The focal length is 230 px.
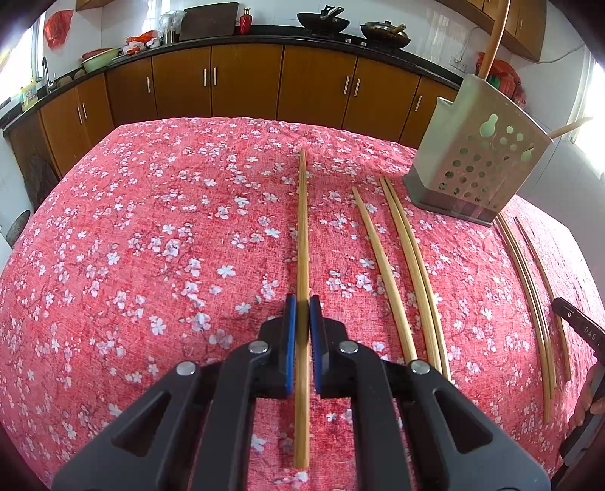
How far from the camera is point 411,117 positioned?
111.7 cm

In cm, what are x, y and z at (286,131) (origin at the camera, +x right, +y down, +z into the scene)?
(-2.0, -14.5, 26.7)

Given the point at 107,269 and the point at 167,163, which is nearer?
the point at 107,269

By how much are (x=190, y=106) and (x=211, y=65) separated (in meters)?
0.283

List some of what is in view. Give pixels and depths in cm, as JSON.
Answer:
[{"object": "red flowered tablecloth", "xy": [151, 226], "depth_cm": 14.9}, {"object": "perforated grey utensil holder", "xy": [480, 166], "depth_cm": 16.1}]

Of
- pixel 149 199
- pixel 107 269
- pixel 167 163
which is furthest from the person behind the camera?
pixel 167 163

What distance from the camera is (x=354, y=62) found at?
891 millimetres

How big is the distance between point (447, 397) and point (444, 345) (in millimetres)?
92

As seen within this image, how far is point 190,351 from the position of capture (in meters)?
0.103

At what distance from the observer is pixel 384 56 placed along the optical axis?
2.768ft

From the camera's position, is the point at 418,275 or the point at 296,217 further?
the point at 296,217

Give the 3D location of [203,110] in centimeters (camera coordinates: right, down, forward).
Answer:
(-56.0, -77.7, 107.8)

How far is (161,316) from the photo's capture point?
0.367 feet

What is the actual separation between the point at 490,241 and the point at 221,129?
1.159ft

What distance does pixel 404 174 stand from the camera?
0.811 feet

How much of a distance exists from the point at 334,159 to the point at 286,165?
0.185ft

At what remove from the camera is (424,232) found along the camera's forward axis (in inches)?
7.44

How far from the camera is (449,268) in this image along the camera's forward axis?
16.6 cm
